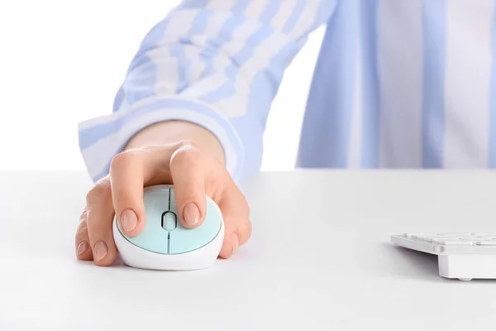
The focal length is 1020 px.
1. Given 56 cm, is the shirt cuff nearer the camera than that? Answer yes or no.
no
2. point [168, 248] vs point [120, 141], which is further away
point [120, 141]
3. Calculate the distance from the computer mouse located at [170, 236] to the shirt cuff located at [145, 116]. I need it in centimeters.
26.4 cm
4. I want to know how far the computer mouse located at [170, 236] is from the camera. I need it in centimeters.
56.8 cm
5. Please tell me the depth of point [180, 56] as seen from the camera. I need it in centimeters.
97.1 cm
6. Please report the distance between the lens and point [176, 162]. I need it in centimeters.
59.8 cm
